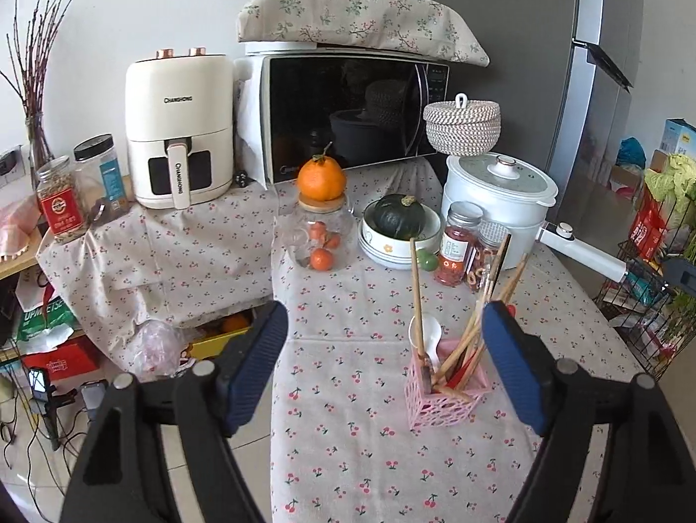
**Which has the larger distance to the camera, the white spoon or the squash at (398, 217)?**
The squash

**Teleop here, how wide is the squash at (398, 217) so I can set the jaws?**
Roughly 0.100 m

